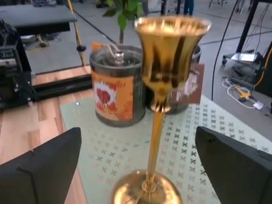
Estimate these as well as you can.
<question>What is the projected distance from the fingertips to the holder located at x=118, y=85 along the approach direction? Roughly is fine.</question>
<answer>The holder located at x=118, y=85 is 0.12 m ahead.</answer>
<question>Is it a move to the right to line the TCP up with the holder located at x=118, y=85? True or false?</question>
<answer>False.</answer>
